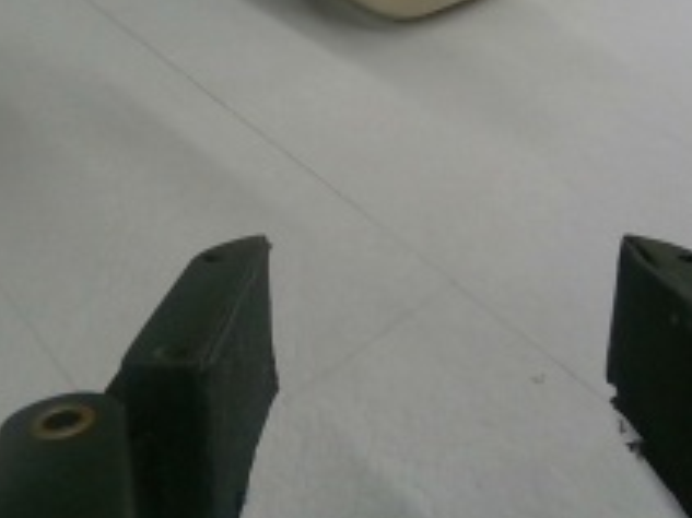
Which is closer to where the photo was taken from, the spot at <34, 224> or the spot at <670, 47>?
Looks like the spot at <34, 224>.

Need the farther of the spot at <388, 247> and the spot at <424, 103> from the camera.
The farther one is the spot at <424, 103>.

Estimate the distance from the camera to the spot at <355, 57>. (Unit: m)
Close to 0.271 meters.

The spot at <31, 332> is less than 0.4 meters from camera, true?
Yes.

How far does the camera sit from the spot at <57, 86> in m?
Approximately 0.252 meters.

